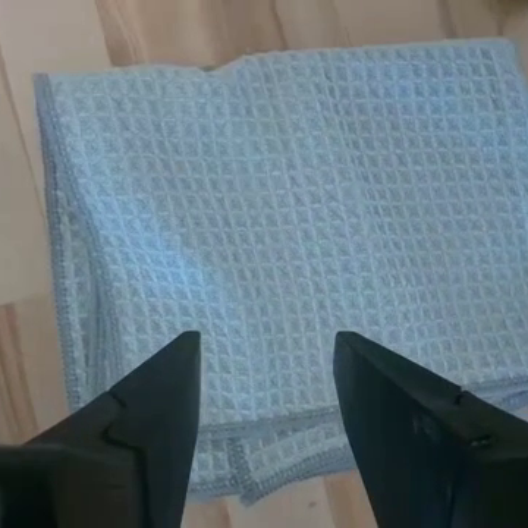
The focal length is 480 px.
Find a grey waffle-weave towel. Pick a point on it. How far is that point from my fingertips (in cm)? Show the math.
Where the fingertips would meet: pixel (269, 347), depth ≈ 10.9 cm
Grey waffle-weave towel: pixel (298, 191), depth ≈ 20.5 cm
Forward = object depth - fingertip depth = 20.5 - 10.9 = 9.6 cm
Right of the fingertips ≈ 2.2 cm
Down from the fingertips ≈ -5.1 cm
Total distance = √(forward² + right² + down²) = √(9.6² + 2.2² + (-5.1)²) = 11.1 cm
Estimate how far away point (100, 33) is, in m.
0.206
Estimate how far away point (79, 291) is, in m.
0.200
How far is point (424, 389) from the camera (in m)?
0.075
